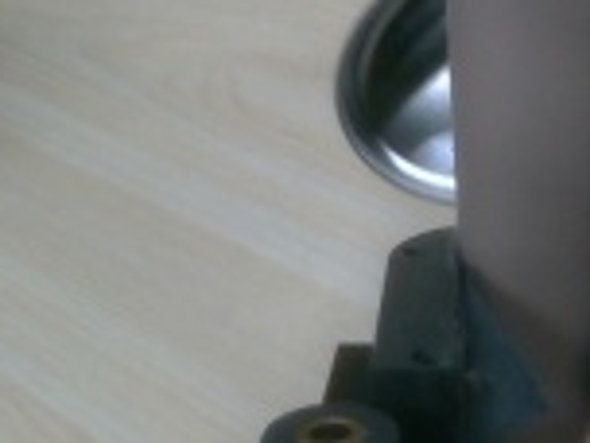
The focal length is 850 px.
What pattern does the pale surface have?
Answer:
Light wood grain streaks
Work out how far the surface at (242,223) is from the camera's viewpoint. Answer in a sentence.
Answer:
It's about 31.7 cm away.
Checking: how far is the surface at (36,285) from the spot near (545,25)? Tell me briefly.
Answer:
Around 29.8 cm, point to point.
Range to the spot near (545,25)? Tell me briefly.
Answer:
6.8 cm, roughly.
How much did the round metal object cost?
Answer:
I can't tell its price from a photo.
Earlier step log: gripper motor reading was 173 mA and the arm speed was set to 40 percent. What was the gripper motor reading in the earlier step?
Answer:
The gripper motor reading was 173 mA.
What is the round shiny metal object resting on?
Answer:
It is resting on a pale surface with a wood-like look.
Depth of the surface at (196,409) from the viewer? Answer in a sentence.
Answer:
It's about 27.8 cm away.
